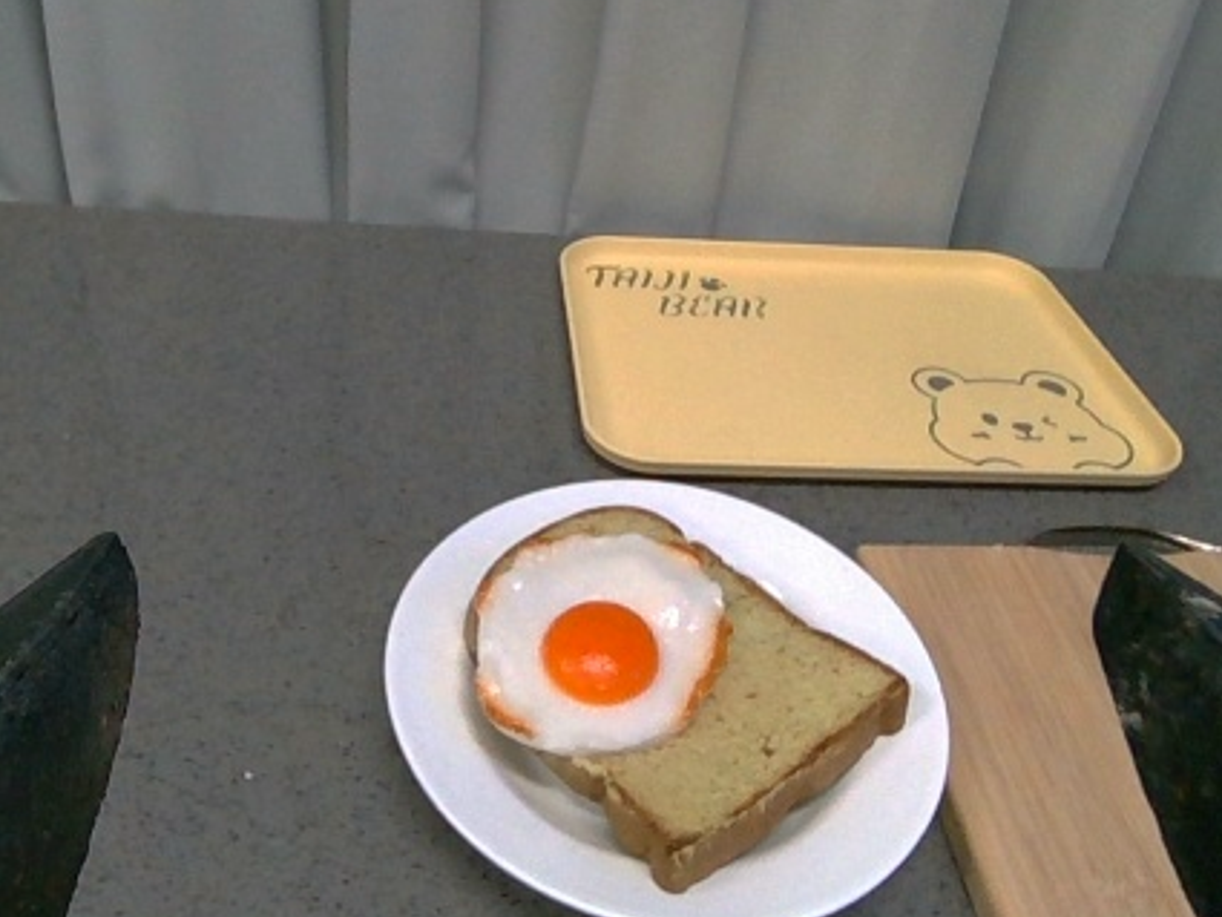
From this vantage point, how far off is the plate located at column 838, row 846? Depth: 0.363 m.
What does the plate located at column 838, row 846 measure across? Something like 0.195 m.
